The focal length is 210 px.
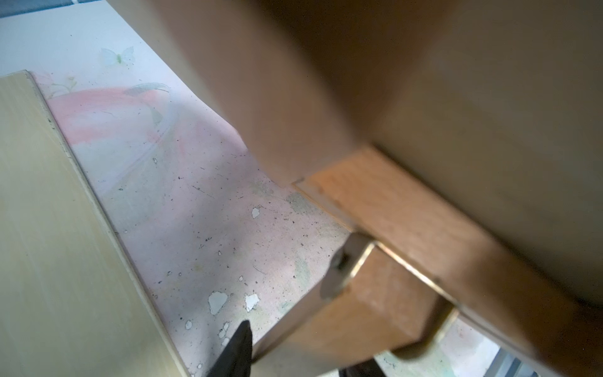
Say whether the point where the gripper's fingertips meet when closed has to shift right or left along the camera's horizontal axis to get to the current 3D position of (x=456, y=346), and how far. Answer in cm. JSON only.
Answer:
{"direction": "right", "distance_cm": 19.5}

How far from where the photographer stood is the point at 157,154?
25.9 cm

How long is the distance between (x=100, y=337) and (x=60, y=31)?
378 millimetres

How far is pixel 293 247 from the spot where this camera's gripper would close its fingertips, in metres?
0.158

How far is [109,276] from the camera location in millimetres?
205

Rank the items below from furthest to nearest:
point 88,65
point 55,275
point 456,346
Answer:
point 88,65, point 456,346, point 55,275

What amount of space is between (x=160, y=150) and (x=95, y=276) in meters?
0.141

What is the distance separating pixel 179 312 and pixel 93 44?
359 millimetres

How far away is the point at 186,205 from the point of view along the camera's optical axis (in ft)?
0.804

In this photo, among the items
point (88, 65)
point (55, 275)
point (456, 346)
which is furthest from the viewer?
point (88, 65)

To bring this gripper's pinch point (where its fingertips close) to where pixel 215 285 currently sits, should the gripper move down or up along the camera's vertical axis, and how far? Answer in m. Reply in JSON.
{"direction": "down", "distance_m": 0.032}

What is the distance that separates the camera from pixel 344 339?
60 mm

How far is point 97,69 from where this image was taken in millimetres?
281

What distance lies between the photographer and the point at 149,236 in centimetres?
22.7

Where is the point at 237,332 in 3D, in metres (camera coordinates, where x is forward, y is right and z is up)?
(0.084, -0.022, -0.048)

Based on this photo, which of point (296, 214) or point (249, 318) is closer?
point (249, 318)

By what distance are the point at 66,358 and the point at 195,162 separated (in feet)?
0.666

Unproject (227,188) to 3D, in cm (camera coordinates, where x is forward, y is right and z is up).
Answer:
(26.1, -8.4, 1.6)

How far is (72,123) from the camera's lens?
0.251 m

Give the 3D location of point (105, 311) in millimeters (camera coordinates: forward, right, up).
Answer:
(194, -175, -94)

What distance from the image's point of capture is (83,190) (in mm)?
226

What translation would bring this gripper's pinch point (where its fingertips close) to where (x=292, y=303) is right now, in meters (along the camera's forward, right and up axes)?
(0.137, -0.003, -0.054)

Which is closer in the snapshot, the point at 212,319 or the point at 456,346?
the point at 212,319

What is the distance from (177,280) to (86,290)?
0.077 m

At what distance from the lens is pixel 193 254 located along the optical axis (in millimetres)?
229

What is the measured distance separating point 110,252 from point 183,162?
11.6cm
